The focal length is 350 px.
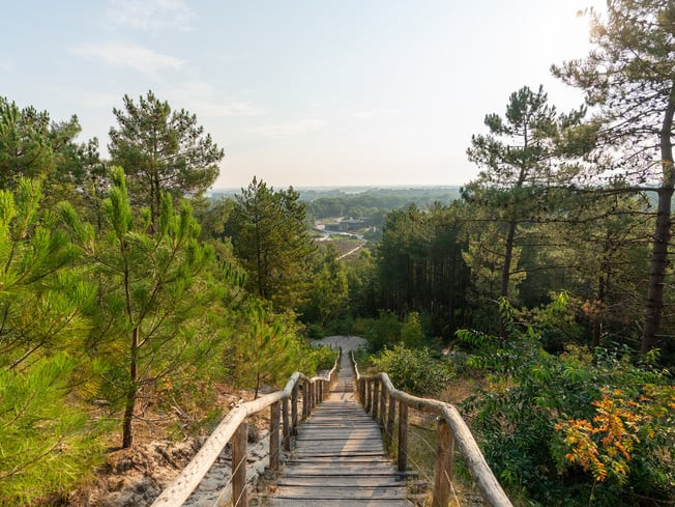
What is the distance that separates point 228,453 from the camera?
4839 millimetres

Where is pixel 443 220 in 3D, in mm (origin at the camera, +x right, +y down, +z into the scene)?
(4016, -1248, 12950)

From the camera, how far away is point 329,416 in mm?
6944

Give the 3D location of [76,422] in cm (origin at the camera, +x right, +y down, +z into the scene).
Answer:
(-155, 100, 207)

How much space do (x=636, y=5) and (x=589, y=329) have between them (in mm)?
17413

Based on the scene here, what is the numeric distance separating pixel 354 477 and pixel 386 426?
1680 millimetres

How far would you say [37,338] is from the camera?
222 cm

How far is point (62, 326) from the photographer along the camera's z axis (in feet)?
7.29

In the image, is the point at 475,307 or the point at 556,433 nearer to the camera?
the point at 556,433

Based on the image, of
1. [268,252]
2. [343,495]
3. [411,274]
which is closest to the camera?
[343,495]

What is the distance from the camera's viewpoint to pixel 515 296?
20160 millimetres

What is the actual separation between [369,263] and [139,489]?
148 feet

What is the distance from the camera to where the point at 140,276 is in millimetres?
3341

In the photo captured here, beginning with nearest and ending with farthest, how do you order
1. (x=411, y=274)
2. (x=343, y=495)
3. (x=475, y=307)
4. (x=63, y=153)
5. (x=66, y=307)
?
1. (x=66, y=307)
2. (x=343, y=495)
3. (x=63, y=153)
4. (x=475, y=307)
5. (x=411, y=274)

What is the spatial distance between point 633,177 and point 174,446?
8.85 m

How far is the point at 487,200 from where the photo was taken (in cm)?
1049

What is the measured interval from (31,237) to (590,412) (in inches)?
191

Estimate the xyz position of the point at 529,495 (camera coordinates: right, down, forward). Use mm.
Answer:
(1997, 2503, 3551)

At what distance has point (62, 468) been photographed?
2.03 m

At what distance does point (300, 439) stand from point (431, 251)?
2636 cm

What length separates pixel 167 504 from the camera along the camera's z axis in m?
1.34

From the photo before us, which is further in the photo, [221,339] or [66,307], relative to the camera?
[221,339]

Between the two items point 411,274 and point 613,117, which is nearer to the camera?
point 613,117
